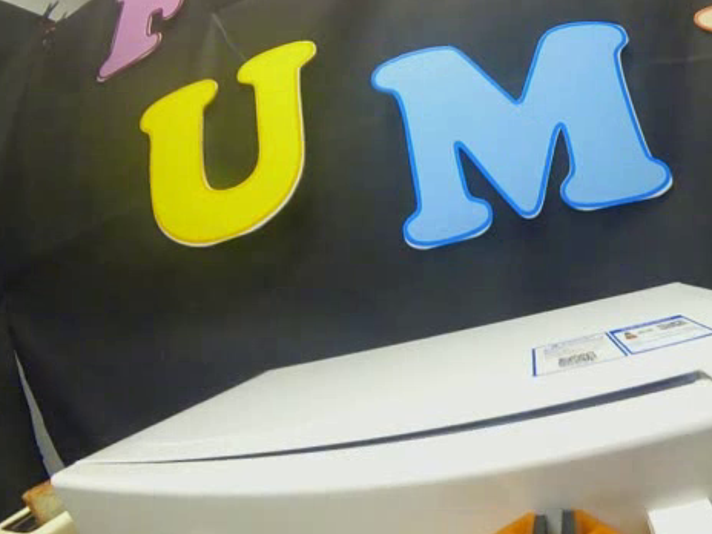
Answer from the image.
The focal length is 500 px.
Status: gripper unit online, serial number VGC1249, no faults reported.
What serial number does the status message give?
VGC1249
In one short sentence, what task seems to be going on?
The gripper seems to be approaching a white box-shaped object in front of a dark backdrop.
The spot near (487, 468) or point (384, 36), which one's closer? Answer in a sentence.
The spot near (487, 468) is closest.
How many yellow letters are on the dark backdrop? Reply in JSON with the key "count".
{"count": 1}
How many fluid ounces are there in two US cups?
16 fluid ounces
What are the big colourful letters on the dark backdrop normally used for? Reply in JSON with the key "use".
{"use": "decorating a wall or spelling out words"}
